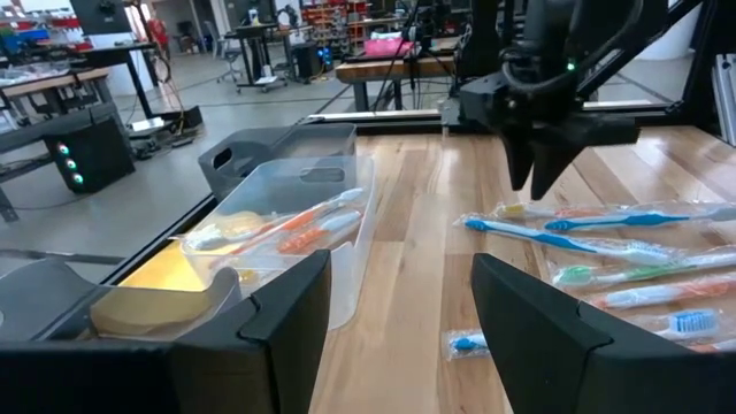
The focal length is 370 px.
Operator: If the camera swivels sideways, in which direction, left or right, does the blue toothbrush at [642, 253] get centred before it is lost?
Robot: right
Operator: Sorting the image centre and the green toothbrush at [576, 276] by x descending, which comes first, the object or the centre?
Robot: the object
